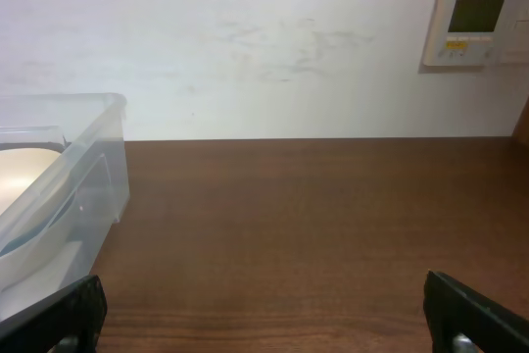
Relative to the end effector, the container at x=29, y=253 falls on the left.
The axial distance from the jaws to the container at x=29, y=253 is 4.0 inches.
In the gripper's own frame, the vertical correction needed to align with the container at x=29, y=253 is 2.7 inches down.
